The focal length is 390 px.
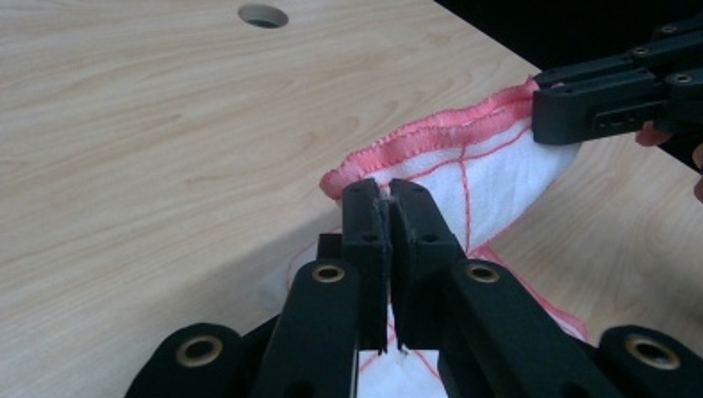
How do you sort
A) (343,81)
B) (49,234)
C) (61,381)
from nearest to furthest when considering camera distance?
(61,381) → (49,234) → (343,81)

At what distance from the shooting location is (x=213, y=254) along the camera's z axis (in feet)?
0.681

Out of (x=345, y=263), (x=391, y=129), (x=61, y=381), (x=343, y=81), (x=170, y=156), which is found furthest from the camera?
(x=343, y=81)

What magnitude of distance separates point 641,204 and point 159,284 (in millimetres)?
370

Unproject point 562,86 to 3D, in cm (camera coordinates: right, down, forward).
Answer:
(8.3, -4.4, 15.2)

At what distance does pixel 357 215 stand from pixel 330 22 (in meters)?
0.375

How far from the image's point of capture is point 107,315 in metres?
0.175

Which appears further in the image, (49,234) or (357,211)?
(49,234)

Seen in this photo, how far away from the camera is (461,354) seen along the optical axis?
7.0 cm

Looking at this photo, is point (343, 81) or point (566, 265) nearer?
point (566, 265)

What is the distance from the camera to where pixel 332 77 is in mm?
344

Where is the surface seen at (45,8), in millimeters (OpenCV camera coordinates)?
(-252, -157, 314)

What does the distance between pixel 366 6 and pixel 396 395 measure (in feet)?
1.386

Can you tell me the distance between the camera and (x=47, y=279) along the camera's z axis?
0.588 ft

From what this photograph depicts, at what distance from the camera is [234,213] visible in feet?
0.747

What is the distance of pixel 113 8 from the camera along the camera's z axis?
1.107 ft

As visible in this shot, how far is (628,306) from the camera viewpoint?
251mm

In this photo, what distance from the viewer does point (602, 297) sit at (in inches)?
9.89

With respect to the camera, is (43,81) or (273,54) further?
(273,54)

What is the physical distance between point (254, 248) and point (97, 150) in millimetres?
118

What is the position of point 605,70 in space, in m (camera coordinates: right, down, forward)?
(0.101, -0.051, 0.155)

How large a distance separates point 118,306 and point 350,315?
0.537 feet

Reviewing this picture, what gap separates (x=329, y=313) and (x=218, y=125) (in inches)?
9.42
